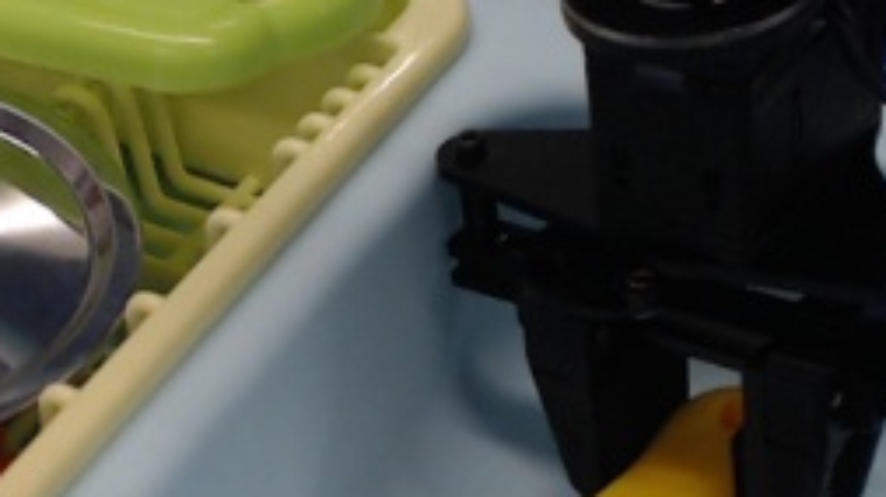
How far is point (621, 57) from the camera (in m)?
0.309
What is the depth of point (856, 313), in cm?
34.0
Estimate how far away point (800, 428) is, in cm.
34.7
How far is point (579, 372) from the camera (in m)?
0.371
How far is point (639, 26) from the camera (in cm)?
30.9
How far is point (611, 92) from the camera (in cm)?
32.7
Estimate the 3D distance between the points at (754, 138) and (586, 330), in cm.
5.6
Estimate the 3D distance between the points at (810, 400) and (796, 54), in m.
0.056
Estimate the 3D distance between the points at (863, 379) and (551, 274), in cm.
5.6
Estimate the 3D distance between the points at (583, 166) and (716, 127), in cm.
4.4
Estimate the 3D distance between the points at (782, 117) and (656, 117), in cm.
1.9
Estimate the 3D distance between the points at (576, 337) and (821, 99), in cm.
5.8
